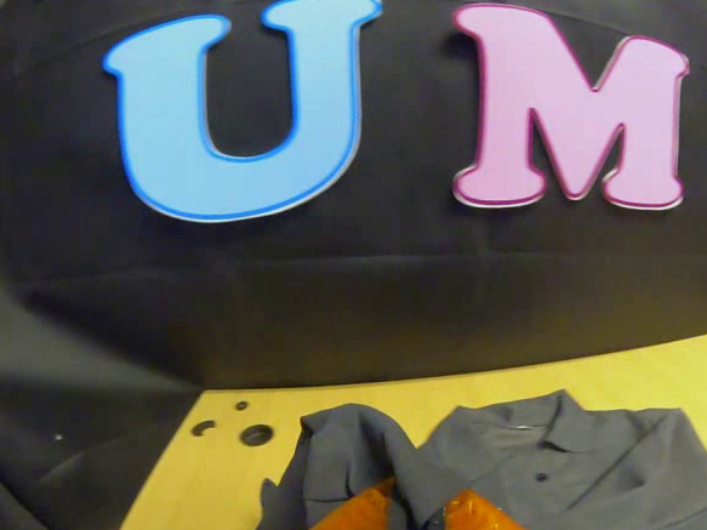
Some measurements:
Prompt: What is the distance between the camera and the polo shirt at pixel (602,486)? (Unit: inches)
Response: About 11.5in.

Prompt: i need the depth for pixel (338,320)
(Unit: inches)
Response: 21.1in or so.

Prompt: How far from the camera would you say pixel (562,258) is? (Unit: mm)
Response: Around 478mm.

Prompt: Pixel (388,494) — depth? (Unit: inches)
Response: Approximately 4.4in.

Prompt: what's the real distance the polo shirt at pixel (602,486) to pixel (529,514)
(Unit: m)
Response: approx 0.095m

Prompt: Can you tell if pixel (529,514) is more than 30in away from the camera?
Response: no

